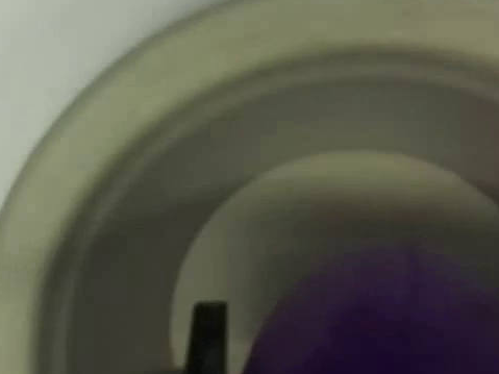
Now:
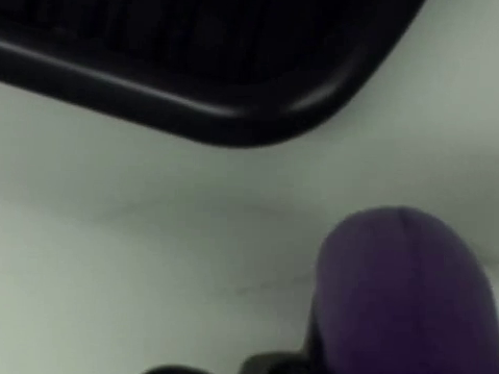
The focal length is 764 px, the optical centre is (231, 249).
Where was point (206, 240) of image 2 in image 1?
out of view
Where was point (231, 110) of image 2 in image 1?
out of view
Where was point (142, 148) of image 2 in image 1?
out of view
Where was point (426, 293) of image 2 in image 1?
moved
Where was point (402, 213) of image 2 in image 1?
moved
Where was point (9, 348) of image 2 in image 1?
out of view
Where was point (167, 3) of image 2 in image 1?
out of view
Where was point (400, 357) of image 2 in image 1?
moved
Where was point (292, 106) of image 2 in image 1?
out of view
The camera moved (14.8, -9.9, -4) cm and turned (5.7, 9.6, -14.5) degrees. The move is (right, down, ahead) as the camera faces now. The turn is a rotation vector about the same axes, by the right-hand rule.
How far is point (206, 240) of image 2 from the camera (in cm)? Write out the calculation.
In image 1: out of view, so can't triangulate
Estimated depth ≈ 20.3 cm
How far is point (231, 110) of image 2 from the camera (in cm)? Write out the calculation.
In image 1: out of view, so can't triangulate
Estimated depth ≈ 17.6 cm
